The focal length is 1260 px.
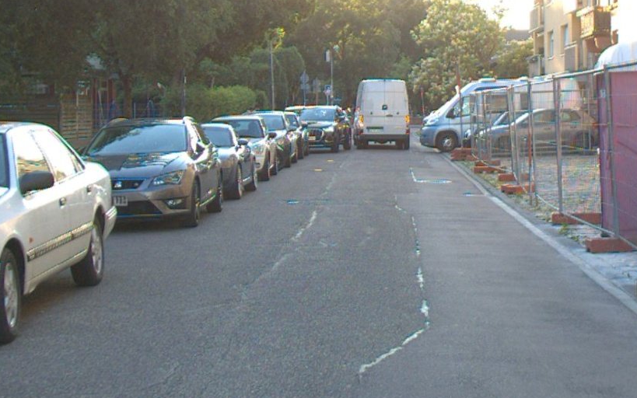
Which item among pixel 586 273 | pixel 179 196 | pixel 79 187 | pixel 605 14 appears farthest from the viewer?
pixel 605 14

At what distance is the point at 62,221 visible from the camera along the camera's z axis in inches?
392

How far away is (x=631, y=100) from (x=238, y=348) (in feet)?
24.4

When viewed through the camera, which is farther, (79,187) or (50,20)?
(50,20)

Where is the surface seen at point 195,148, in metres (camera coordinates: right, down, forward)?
(-1.72, -0.68, 17.89)

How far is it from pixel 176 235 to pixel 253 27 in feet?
127

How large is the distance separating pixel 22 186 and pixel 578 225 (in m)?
9.42

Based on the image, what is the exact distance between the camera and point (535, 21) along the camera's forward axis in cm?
7006

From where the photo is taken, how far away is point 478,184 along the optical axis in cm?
2736

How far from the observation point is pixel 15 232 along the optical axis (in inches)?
343

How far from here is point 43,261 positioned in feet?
30.8

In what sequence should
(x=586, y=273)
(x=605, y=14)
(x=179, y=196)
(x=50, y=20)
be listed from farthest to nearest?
(x=605, y=14) > (x=50, y=20) > (x=179, y=196) > (x=586, y=273)

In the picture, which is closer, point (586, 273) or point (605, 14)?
point (586, 273)

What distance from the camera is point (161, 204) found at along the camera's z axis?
16.5 meters

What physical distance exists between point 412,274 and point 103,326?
3.62m

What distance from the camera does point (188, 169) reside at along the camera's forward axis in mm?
16944

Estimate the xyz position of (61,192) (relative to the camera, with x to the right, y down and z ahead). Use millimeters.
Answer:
(-2008, -56, 10128)

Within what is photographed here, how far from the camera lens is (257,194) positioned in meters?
24.1

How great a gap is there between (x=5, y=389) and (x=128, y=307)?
9.41 feet

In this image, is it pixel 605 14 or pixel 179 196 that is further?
pixel 605 14

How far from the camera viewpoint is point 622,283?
451 inches

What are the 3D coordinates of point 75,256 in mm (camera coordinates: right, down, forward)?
(-1946, 429, 10437)

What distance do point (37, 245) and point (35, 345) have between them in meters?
0.92
